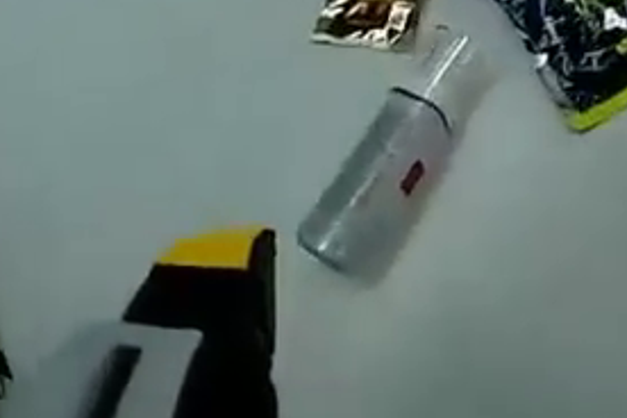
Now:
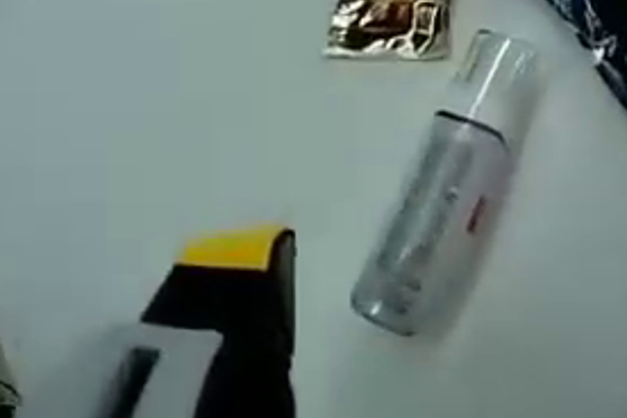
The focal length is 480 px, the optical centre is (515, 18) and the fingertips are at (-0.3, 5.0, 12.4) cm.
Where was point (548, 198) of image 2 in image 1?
[480, 177]
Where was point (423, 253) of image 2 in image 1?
[362, 202]
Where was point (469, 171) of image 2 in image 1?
[409, 135]
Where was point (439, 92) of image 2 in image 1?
[398, 76]
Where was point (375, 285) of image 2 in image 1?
[320, 225]
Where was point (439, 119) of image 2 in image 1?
[394, 94]
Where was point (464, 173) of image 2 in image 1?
[405, 138]
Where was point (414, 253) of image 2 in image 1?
[355, 202]
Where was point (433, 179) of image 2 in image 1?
[379, 142]
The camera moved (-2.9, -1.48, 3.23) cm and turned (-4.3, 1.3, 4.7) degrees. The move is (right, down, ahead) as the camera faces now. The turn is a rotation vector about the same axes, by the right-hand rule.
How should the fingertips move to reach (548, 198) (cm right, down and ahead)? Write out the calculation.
In image 1: (480, 177)
Lens distortion: small
Corrected for the turn = (480, 177) rotated by (4.3, -1.3, -4.7) degrees = (481, 141)
Shift in x = 481 - 548 = -67 px
Pixels from centre = 481 - 515 = -34 px
Depth = (focal length * move right - pixels from centre * move ahead) / shift = (480 * (-2.9) - (-34) * 3.23) / (-67) = (-1392 - (-109.82)) / (-67) = -1282.18 / (-67) = 19.1 cm
Right of the camera: about 1.4 cm
Down from the camera: about 7.6 cm
From the fingertips = (right, down, depth) - fingertips = (1.4, 7.6, 19.1) - (-0.3, 5.0, 12.4) = (1.7, 2.6, 6.7) cm
Between the fingers? no
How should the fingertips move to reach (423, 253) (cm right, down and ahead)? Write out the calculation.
In image 1: (362, 202)
Lens distortion: large, but it mostly cancels out here
Corrected for the turn = (362, 202) rotated by (4.3, -1.3, -4.7) degrees = (368, 175)
Shift in y = 175 - 253 = -78 px
Pixels from centre = 175 - 18 = 157 px
Depth = (focal length * move down - pixels from centre * move ahead) / shift = (480 * (-1.48) - 157 * 3.23) / (-78) = (-710.4 - 507.11) / (-78) = -1217.51 / (-78) = 15.6 cm
Right of the camera: about -3.3 cm
Down from the camera: about 8.5 cm
From the fingertips = (right, down, depth) - fingertips = (-3.3, 8.5, 15.6) - (-0.3, 5.0, 12.4) = (-3.0, 3.5, 3.2) cm
Between the fingers? no
